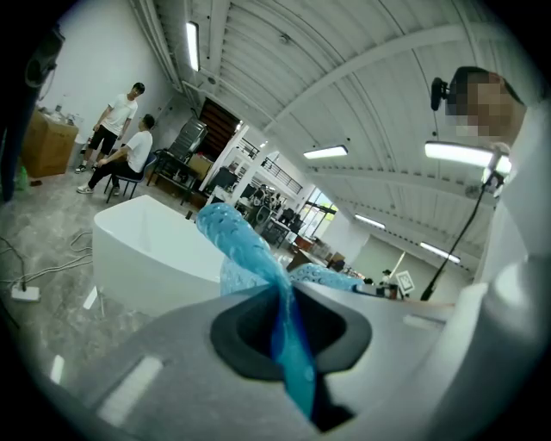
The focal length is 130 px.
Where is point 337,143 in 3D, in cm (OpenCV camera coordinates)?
(143.6, -191.1, 290.7)

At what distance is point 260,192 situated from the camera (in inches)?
159.09

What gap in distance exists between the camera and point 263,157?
4.322 m

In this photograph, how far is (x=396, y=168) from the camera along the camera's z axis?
7.442 feet

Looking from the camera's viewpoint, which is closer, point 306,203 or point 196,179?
point 196,179

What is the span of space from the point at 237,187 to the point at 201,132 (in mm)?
2274

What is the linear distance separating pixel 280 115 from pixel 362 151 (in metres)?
2.182

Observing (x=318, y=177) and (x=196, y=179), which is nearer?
(x=196, y=179)

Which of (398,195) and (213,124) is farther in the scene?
(213,124)

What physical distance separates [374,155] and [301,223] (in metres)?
3.943

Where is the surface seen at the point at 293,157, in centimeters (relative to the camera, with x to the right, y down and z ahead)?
(44.4, -235.2, 473.4)

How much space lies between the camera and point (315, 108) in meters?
2.242

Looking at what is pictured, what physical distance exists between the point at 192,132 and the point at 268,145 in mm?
2624

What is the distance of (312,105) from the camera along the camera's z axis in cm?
220.5

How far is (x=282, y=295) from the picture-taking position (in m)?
0.095

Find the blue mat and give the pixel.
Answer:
(288, 337)

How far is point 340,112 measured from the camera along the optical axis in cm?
199.1

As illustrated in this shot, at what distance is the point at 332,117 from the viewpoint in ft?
7.311
